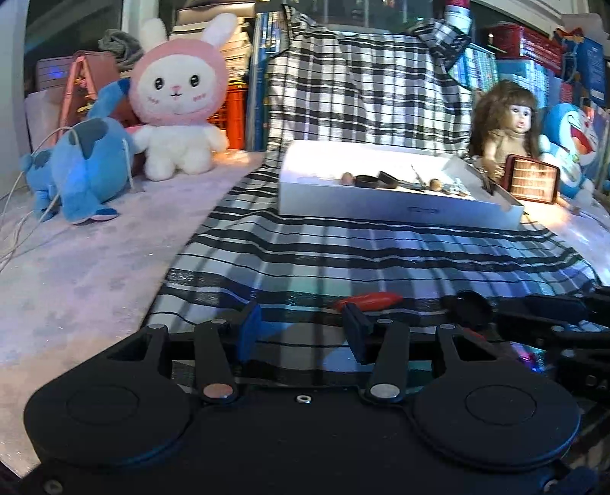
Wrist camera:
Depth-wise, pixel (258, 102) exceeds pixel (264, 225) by 0.243 m.
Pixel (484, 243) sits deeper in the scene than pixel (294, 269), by 0.039 m.
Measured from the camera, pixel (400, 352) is 0.076 m away.
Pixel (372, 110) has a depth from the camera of 0.471 m.
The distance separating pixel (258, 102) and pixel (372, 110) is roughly 0.218 m.
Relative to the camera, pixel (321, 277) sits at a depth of 0.207 m.
